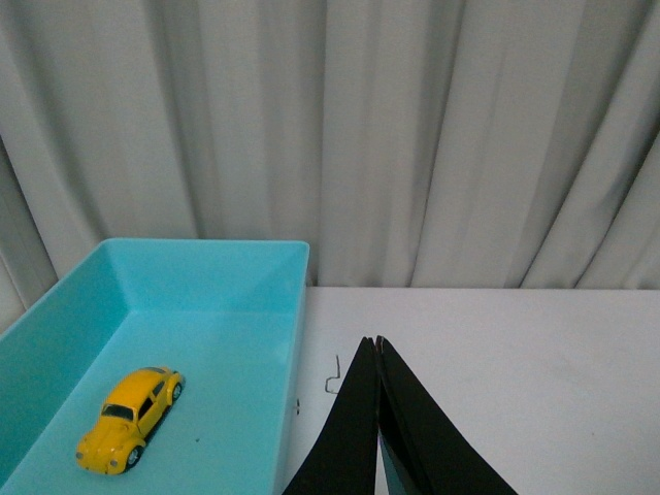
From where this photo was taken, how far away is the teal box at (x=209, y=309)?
approximately 520 millimetres
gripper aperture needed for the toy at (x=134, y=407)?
approximately 47 millimetres
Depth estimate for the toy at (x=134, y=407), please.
approximately 344 millimetres
